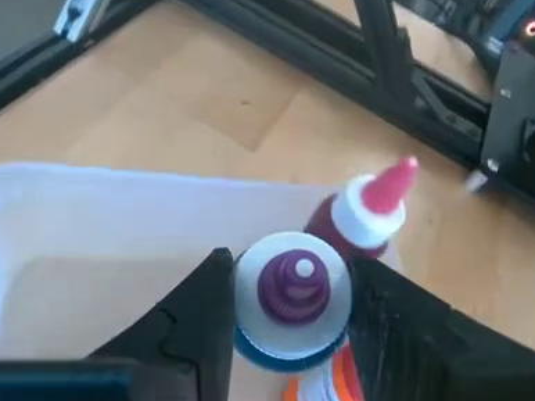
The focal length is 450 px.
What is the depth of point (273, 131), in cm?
33.3
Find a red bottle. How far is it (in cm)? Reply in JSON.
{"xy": [359, 217], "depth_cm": 17.6}
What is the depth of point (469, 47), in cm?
48.0
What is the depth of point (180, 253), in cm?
25.2
